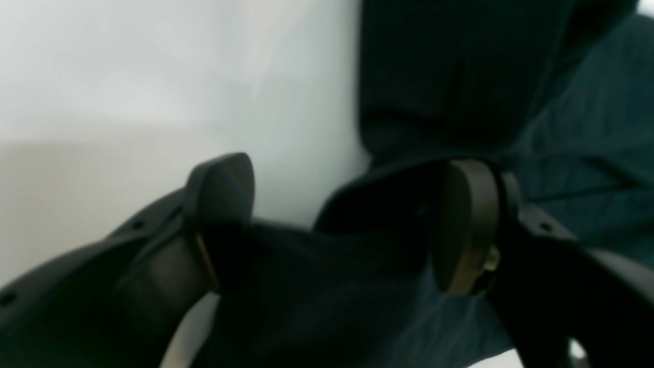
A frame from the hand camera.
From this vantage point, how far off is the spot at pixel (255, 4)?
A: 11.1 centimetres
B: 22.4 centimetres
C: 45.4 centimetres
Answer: A
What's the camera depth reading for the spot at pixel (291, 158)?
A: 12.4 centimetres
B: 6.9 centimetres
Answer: A
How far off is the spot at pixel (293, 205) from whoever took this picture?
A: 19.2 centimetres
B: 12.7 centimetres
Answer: B
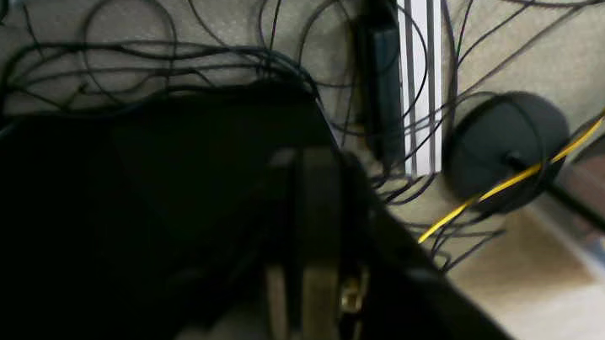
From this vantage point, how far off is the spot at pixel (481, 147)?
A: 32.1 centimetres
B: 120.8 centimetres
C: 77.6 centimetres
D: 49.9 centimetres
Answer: C
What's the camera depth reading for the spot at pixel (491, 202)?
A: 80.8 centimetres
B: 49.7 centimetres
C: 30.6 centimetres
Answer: A
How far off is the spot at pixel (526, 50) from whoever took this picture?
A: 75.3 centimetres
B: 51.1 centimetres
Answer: A
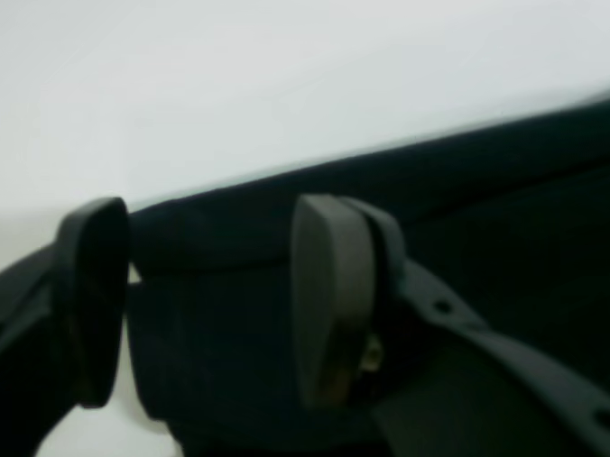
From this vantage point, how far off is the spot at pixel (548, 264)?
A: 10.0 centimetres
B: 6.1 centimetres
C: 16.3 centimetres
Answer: C
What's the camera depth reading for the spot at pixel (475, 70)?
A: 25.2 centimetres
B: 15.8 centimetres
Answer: B
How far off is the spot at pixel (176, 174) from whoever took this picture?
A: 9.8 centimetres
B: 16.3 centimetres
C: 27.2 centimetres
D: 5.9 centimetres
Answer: B
